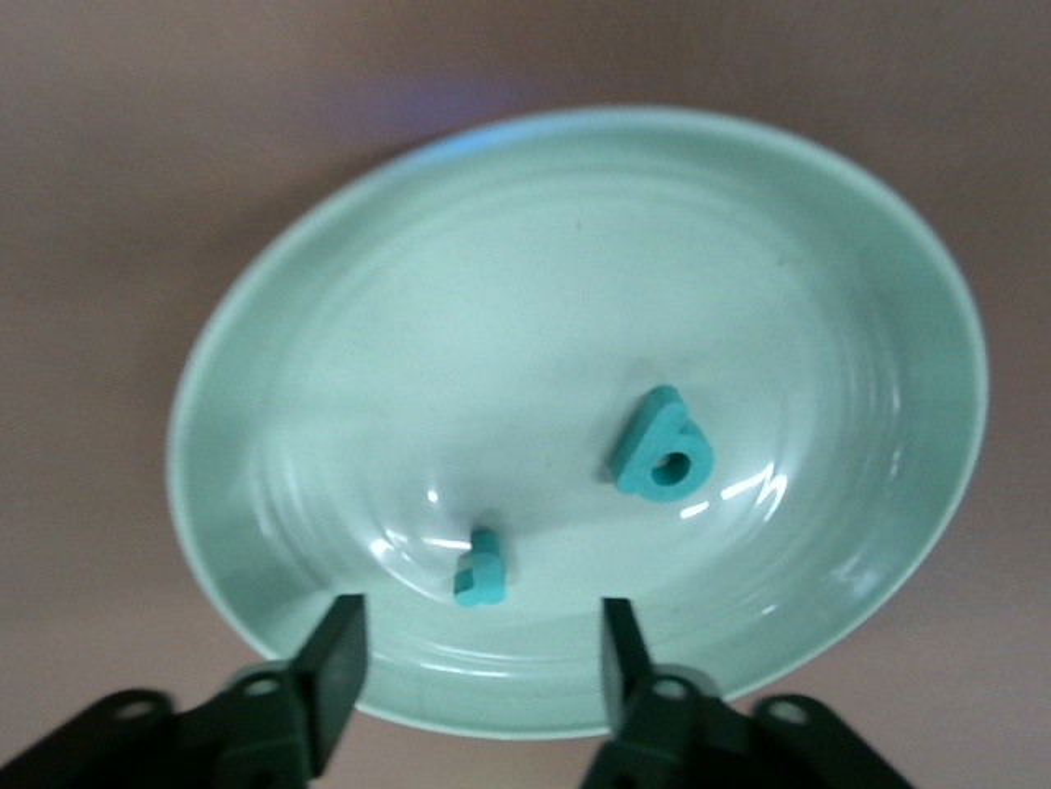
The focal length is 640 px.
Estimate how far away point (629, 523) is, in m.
0.190
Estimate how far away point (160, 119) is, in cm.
12.3
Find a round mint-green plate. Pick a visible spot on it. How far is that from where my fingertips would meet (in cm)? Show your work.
Where the fingertips would meet: at (487, 628), depth: about 16.4 cm
Round mint-green plate: at (854, 247), depth: about 13.5 cm
Forward = object depth - fingertip depth = 13.5 - 16.4 = -2.9 cm
Right of the fingertips: about 8.0 cm
Down from the fingertips: about -9.2 cm
Total distance = sqrt(forward^2 + right^2 + down^2) = sqrt((-2.9)^2 + 8.0^2 + (-9.2)^2) = 12.5 cm
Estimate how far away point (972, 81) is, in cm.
13.2
